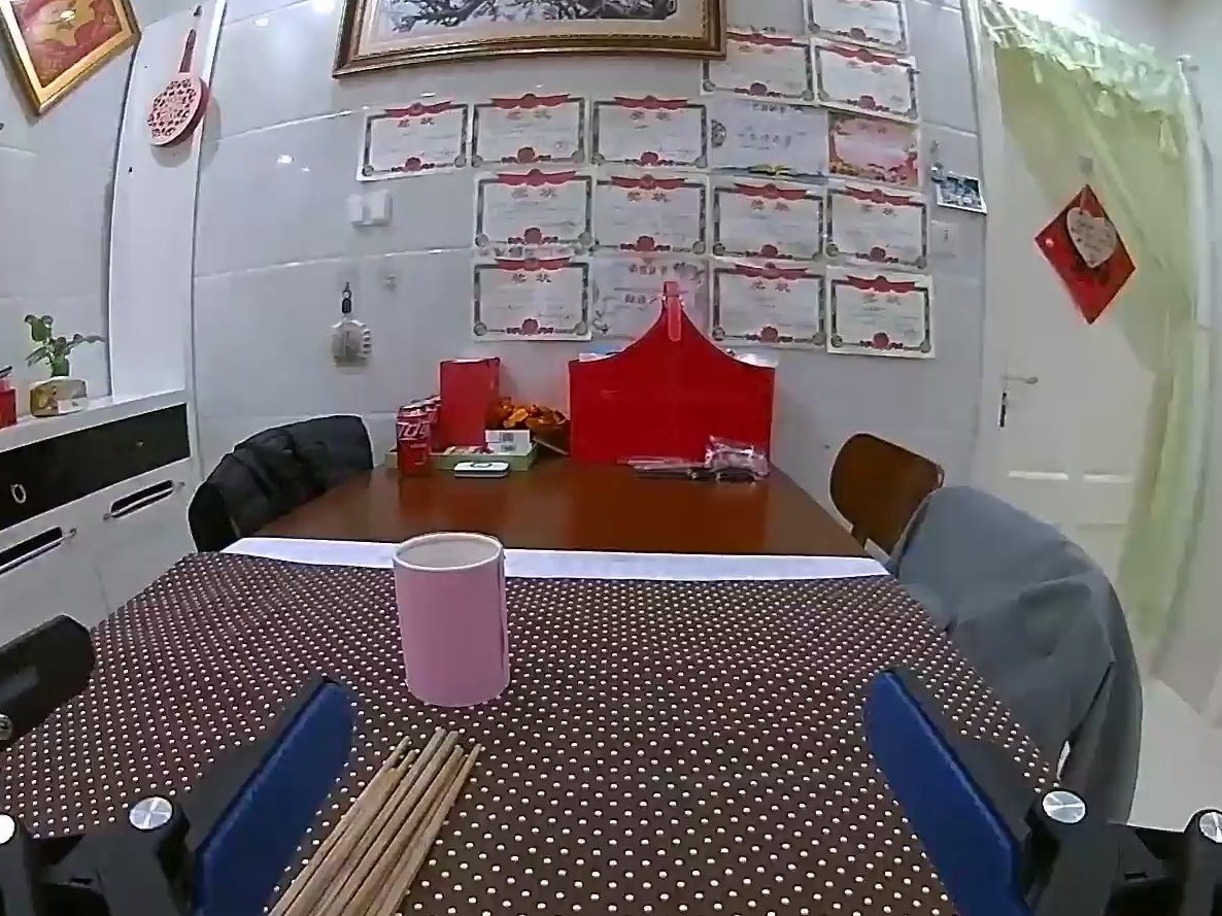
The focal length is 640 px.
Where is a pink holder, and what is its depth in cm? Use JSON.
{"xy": [451, 619], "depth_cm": 37.7}
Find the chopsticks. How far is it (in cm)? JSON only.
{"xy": [359, 882], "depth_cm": 23.2}
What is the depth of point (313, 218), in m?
1.224
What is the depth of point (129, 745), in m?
0.295
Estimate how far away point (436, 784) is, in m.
0.309
